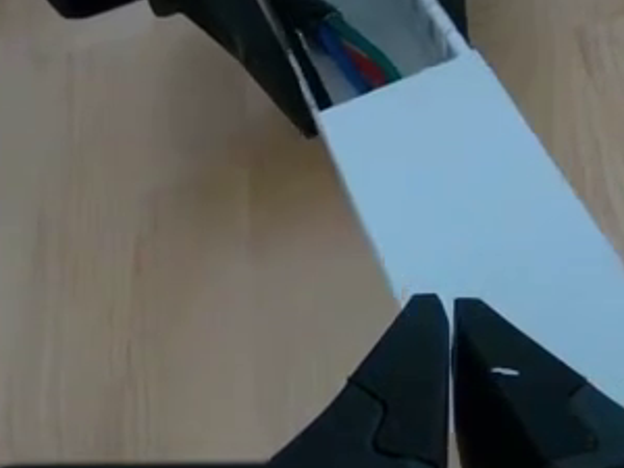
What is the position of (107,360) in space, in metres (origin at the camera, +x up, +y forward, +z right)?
(-0.042, 0.236, -0.068)

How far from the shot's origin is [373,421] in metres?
0.066

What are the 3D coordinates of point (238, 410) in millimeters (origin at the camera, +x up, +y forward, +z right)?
(-54, 214, -22)

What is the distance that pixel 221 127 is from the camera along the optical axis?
0.913 ft

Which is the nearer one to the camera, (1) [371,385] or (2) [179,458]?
(1) [371,385]

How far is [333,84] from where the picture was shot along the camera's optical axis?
0.217m

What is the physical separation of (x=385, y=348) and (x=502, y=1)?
0.757ft

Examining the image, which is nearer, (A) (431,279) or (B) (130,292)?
(A) (431,279)

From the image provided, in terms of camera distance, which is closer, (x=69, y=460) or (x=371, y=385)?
(x=371, y=385)

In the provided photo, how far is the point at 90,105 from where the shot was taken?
307 millimetres

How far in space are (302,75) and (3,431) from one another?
152mm

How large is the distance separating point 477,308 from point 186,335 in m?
0.154

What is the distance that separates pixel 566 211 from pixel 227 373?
134mm

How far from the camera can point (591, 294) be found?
11.1cm

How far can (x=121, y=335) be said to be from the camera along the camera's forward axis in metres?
0.240

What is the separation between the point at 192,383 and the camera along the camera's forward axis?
0.731 feet

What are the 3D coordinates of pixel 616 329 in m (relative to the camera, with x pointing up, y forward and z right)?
(-0.016, 0.107, 0.050)

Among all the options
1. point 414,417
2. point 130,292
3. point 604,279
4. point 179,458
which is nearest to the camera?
point 414,417

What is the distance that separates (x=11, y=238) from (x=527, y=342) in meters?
0.243

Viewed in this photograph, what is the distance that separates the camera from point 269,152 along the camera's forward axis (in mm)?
265

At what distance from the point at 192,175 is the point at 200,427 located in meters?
0.099

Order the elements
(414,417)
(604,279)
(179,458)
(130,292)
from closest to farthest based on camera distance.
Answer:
(414,417) < (604,279) < (179,458) < (130,292)

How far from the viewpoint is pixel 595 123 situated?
23.0 centimetres
